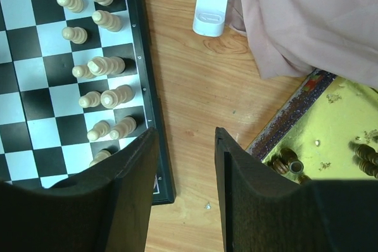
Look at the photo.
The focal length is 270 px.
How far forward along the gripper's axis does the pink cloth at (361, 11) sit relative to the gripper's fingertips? 6.9 centimeters.
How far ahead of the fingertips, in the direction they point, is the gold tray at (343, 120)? 8.5 centimeters.
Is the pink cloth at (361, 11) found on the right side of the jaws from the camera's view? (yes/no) Yes.
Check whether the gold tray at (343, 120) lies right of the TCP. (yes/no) Yes.
